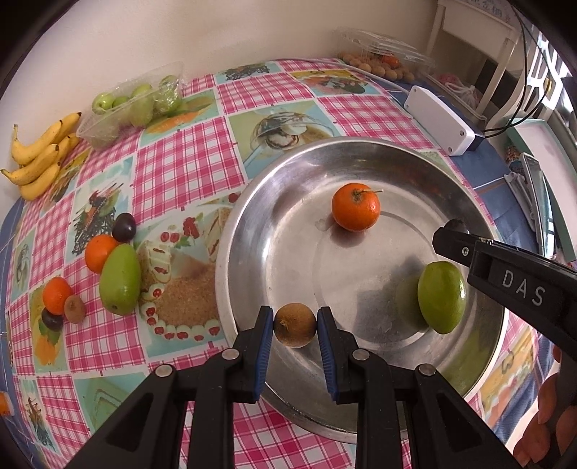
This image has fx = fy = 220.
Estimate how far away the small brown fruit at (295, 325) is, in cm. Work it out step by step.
Physical span ~ 2.5 cm
Edges: (295, 302), (295, 348)
Apparent span = 348 - 302 = 46 px
Distance = focal length * physical span / apparent span = 220 * 2.5 / 46 = 12.0 cm
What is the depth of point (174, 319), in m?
0.142
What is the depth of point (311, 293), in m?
0.151
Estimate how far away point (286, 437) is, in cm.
11.2
